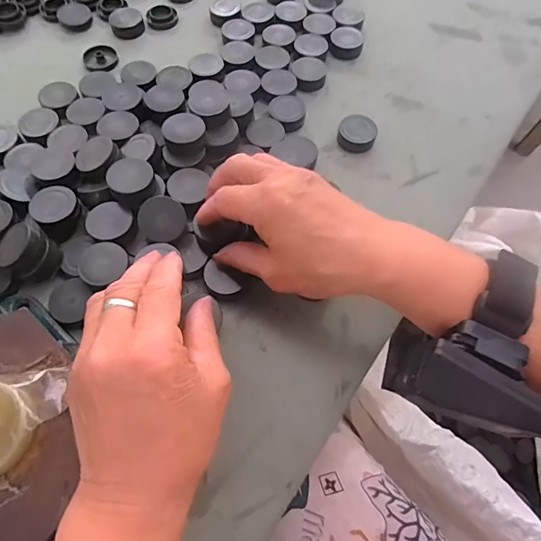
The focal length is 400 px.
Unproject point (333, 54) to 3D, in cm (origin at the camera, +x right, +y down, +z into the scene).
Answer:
(6.2, -21.6, 40.0)

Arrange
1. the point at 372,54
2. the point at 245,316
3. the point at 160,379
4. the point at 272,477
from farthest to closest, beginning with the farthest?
the point at 372,54 > the point at 245,316 > the point at 272,477 > the point at 160,379

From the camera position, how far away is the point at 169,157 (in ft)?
1.027

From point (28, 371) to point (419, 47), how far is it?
0.447 meters

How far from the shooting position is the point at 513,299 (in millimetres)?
206

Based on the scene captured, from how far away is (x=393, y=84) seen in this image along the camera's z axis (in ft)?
1.283

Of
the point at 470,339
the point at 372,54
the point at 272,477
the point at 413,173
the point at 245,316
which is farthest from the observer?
the point at 372,54

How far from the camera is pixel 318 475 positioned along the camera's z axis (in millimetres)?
287

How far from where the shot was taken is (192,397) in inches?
7.17

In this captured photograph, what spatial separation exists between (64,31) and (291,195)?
1.180 ft

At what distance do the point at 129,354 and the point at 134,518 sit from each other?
6.8cm

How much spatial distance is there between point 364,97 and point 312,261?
24.1 centimetres

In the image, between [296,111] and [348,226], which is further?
[296,111]

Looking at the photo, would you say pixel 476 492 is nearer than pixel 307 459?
No

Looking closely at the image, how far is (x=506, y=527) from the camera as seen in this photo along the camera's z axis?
0.300 meters

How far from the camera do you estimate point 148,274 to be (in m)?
0.214

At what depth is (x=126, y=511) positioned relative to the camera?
0.168m

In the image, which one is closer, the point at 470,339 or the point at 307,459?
the point at 470,339

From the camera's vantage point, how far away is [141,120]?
13.01 inches

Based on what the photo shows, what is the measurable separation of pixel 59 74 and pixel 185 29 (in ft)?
0.440

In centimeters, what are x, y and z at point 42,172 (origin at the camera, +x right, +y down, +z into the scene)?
(-17.5, -7.5, 30.7)

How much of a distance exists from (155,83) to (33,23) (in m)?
0.175

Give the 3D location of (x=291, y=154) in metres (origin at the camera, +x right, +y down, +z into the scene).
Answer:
(0.016, -0.092, 0.321)
